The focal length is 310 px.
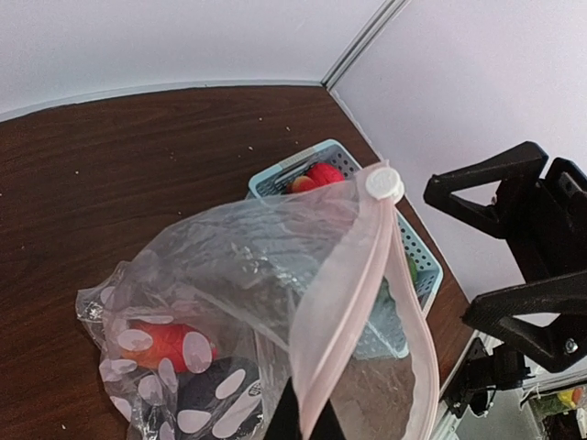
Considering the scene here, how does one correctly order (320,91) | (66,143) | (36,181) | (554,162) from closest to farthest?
1. (554,162)
2. (36,181)
3. (66,143)
4. (320,91)

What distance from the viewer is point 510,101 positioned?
1.625ft

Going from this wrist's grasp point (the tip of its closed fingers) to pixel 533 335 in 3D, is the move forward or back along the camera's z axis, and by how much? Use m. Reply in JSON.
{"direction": "forward", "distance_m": 0.018}

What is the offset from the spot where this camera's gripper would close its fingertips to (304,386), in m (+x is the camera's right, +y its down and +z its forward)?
(0.000, -0.011, -0.018)

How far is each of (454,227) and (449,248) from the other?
0.186 ft

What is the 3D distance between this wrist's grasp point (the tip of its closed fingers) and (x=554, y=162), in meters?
0.189

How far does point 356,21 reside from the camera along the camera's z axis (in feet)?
1.969

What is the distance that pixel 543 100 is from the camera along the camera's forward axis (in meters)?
0.445

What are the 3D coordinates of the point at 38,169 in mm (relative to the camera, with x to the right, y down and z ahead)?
(-342, -78, 297)

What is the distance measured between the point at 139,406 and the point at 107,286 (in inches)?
5.24

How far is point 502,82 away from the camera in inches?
19.41

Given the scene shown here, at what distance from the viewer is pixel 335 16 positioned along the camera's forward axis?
1.823ft

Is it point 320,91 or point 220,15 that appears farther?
point 320,91

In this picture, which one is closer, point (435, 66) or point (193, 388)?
point (193, 388)

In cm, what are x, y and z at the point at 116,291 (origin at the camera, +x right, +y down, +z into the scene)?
(-19.5, 6.5, 28.1)

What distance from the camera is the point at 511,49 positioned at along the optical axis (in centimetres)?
45.4

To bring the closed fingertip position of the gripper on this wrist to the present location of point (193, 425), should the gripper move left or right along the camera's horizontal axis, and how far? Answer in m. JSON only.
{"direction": "left", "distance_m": 0.101}

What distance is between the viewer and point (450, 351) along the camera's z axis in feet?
1.734

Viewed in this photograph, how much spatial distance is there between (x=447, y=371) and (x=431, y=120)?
0.535 meters

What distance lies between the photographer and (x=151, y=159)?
0.397 meters

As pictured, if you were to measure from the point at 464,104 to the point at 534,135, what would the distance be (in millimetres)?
166

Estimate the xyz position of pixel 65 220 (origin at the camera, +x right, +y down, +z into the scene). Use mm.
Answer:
(-282, -11, 295)

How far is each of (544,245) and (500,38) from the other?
22.51 inches

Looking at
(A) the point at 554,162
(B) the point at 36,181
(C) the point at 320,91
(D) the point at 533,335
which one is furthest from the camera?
(C) the point at 320,91

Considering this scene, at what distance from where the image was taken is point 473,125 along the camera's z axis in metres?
0.568

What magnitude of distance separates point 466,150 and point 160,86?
0.629 metres
